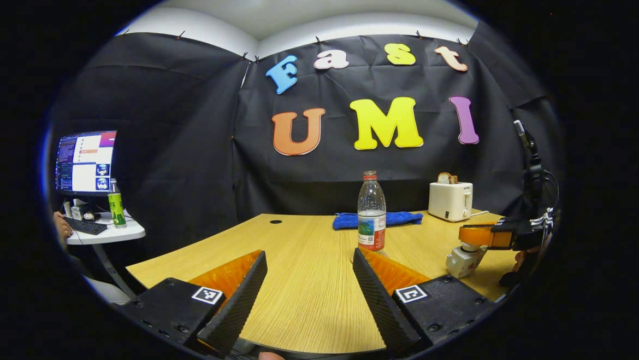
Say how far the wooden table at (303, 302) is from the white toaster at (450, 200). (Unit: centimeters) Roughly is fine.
59
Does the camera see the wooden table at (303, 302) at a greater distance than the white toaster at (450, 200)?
No.
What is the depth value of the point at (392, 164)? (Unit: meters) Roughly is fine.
0.70
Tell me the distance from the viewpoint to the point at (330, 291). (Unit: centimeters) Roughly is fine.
23
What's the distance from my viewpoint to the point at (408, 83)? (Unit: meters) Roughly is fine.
0.69
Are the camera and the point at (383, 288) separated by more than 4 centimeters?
Yes.
